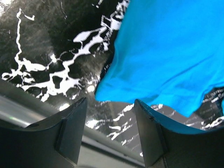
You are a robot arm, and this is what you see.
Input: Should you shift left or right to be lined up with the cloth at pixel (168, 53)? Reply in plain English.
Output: The answer is right.
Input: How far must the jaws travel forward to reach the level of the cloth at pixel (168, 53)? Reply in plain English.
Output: Approximately 3.8 cm.
